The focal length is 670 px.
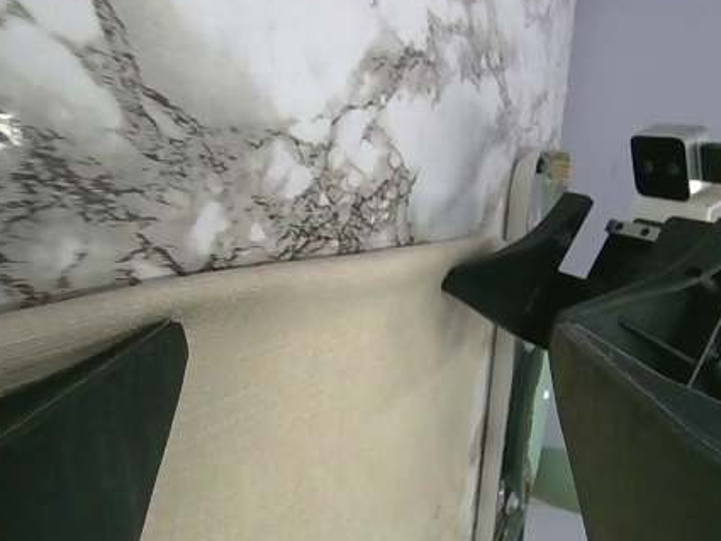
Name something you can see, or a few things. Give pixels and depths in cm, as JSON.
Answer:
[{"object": "napkin", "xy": [302, 435], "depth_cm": 23.0}]

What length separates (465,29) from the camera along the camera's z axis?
14.04 inches

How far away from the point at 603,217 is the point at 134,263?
805mm

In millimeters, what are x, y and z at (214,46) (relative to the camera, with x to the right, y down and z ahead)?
(-34, -53, 157)

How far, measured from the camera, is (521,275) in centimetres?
39.8

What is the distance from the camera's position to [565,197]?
16.66 inches

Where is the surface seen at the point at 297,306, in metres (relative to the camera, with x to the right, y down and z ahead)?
(-0.020, 0.011, 0.211)

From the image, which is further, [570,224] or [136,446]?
[570,224]

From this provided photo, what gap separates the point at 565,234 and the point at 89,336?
33.4 centimetres

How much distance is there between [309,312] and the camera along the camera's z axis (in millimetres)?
220

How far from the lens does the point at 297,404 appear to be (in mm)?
222

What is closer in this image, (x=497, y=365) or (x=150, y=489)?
(x=150, y=489)

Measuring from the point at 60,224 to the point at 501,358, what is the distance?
487 mm

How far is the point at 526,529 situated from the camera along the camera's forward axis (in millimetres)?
951

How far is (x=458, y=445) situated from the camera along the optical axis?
483 mm

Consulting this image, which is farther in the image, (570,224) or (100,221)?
(570,224)

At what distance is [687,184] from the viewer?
379 millimetres

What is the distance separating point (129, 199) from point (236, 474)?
9.0 centimetres
